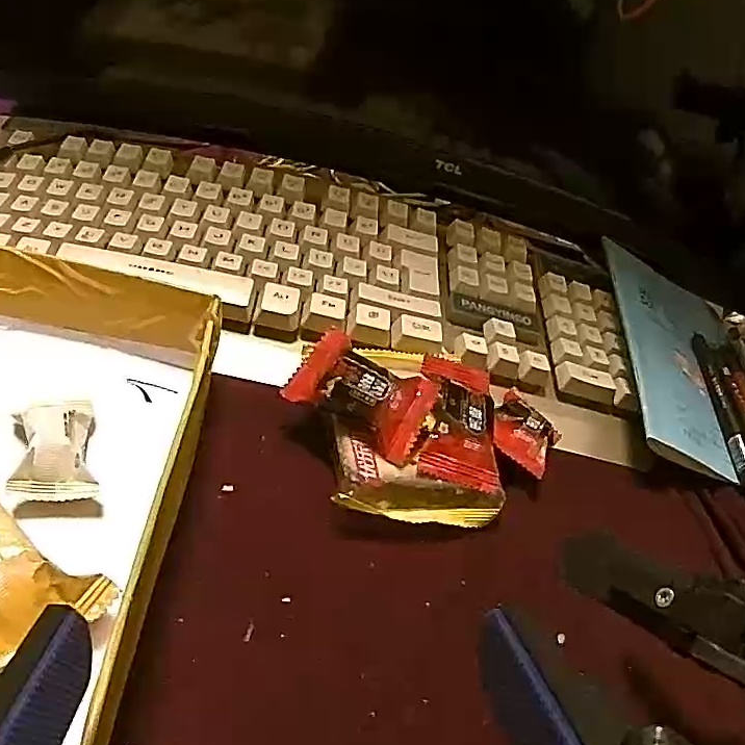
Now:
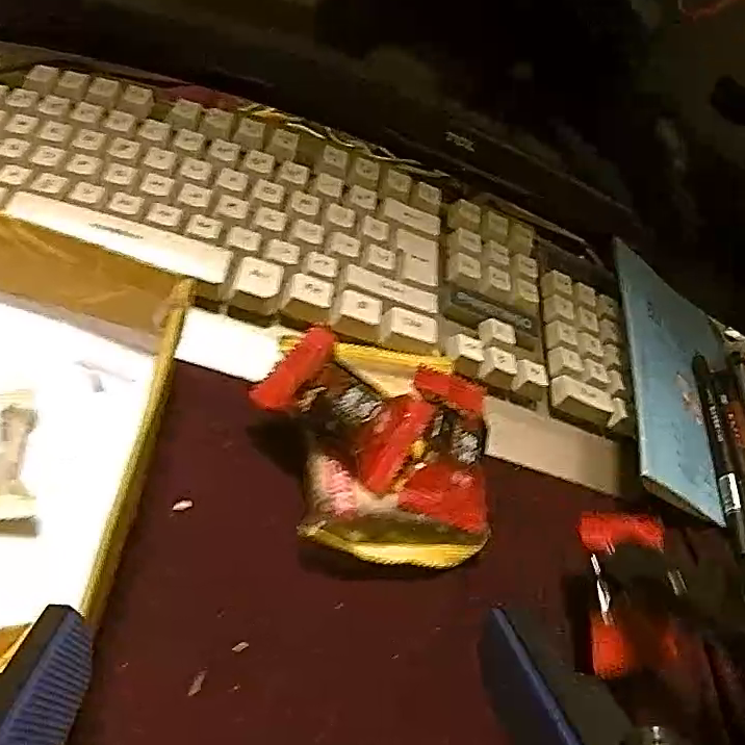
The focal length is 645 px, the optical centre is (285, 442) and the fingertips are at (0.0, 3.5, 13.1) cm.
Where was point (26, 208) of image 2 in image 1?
[72, 254]
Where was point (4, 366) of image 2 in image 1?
[60, 385]
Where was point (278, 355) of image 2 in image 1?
[301, 361]
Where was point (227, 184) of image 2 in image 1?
[245, 224]
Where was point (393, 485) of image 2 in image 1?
[412, 456]
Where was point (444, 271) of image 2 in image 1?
[446, 282]
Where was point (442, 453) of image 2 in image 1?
[452, 425]
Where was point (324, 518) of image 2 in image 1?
[353, 488]
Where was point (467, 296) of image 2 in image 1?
[469, 301]
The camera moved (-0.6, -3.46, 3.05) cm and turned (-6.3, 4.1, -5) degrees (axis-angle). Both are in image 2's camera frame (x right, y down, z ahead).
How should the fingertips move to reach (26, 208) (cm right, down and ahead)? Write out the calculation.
Match in image 1: (72, 254)
Lens distortion: too large to triangulate
Estimated depth ≈ 25.4 cm
Right of the camera ≈ -11.4 cm
Down from the camera ≈ -10.3 cm
Offset = (right, down, depth) - fingertips = (-11.4, -10.3, 25.4) - (0.0, 3.5, 13.1) = (-11.4, -13.8, 12.3) cm
If I closed now, would that point be between the fingertips? no
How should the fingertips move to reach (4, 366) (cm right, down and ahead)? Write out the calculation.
Match in image 1: (60, 385)
Lens distortion: large, but it mostly cancels out here
With the camera's turn undone = (60, 385) rotated by (6.3, -4.1, 5) degrees = (12, 287)
Parallax in y = 287 - 366 = -79 px
Pixels from centre = 287 - 442 = -155 px
Depth = (focal length × move down - pixels from centre × move ahead) / parallax = (645 × (-3.46) - (-155) × 3.05) / (-79) = (-2231.7 - (-472.75)) / (-79) = -1758.95 / (-79) = 22.3 cm
Right of the camera ≈ -10.5 cm
Down from the camera ≈ -2.8 cm
Offset = (right, down, depth) - fingertips = (-10.5, -2.8, 22.3) - (0.0, 3.5, 13.1) = (-10.5, -6.3, 9.2) cm
If I closed now, would that point be between the fingertips? no
